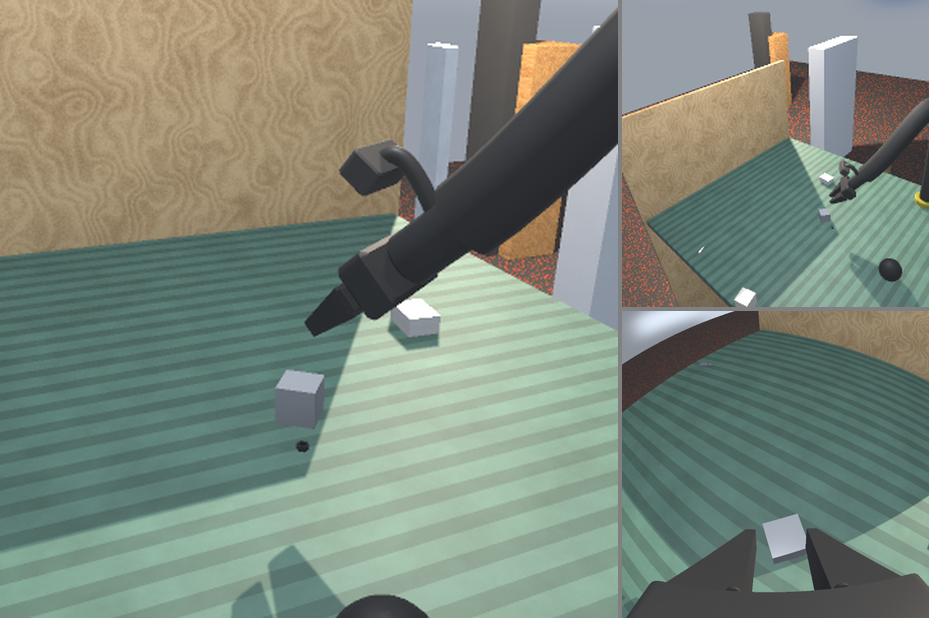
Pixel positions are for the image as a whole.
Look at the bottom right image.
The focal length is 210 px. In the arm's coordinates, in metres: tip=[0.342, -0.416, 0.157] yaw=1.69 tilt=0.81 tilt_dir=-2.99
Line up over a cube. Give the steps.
Cube: pixel (785, 538)
Going straight down, the gripper lands at: (781, 563)
Offset right in the picture ~ 0.003 m
Offset up in the picture ~ 0.019 m
Picture right, in the arm's axes = (cos(yaw), sin(yaw)) = (cos(1.69), sin(1.69)) = (-0.119, 0.993)
Picture up, in the arm's axes = (-sin(yaw), cos(yaw)) = (-0.993, -0.119)
Move = offset right * picture right + offset up * picture up = 0.003 * (-0.119, 0.993) + 0.019 * (-0.993, -0.119) = (-0.019, 0.001) m
Goal = tip + move = (0.342, -0.416) + (-0.019, 0.001) = (0.323, -0.415) m
Distance to move = sqrt((-0.019)**2 + 0.001**2) = 0.019 m
Lined up already (within 0.02 m)? 0.019 < 0.02, so yes
